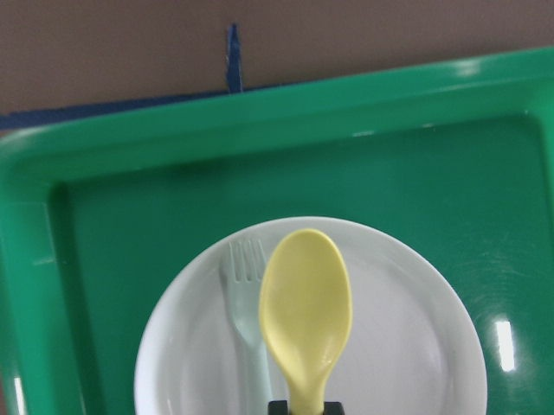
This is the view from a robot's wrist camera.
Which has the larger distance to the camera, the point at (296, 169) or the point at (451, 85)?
the point at (296, 169)
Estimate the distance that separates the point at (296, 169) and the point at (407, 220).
around 7.0 cm
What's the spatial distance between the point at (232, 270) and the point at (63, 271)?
around 9.6 cm
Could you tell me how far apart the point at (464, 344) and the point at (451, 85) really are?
around 13.5 cm
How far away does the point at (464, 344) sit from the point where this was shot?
around 21.4 cm
